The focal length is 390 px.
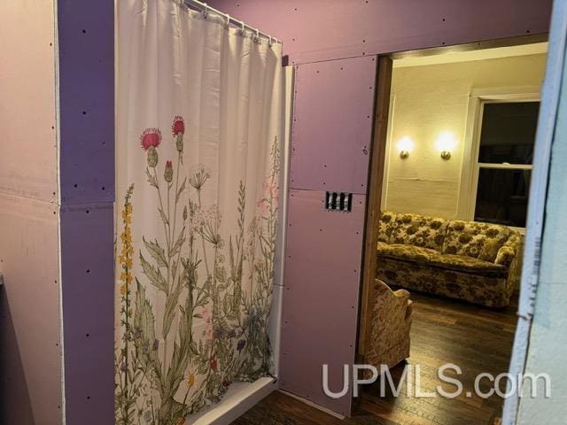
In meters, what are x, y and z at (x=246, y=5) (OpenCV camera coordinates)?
(-0.23, -1.31, 2.50)

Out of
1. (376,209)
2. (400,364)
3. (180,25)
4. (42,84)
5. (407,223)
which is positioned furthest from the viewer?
(407,223)

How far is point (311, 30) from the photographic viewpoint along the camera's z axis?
2.25 metres

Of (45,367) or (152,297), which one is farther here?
(152,297)

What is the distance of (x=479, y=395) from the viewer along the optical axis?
261 centimetres

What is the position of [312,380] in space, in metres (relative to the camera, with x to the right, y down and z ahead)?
(0.18, 1.03, 2.41)

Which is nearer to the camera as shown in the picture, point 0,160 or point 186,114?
point 0,160

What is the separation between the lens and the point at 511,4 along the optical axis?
67.7 inches

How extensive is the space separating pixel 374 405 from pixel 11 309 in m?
2.04

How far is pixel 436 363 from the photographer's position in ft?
9.89

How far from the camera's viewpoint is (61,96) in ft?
3.68

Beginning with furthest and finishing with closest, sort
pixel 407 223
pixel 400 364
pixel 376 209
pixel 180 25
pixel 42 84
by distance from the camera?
pixel 407 223
pixel 400 364
pixel 376 209
pixel 180 25
pixel 42 84

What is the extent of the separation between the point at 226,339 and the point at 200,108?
128 centimetres

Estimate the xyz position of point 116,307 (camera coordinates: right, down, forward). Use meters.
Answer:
(-0.69, 0.39, 1.62)

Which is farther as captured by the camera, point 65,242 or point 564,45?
point 65,242

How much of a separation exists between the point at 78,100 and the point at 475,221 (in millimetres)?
5087

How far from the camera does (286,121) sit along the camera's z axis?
2393mm

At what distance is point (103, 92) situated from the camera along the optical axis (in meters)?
1.22

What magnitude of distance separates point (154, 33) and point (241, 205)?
38.5 inches

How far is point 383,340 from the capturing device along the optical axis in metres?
2.68

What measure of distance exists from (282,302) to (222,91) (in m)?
1.33

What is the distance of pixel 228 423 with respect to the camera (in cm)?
218

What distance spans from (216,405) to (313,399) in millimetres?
598
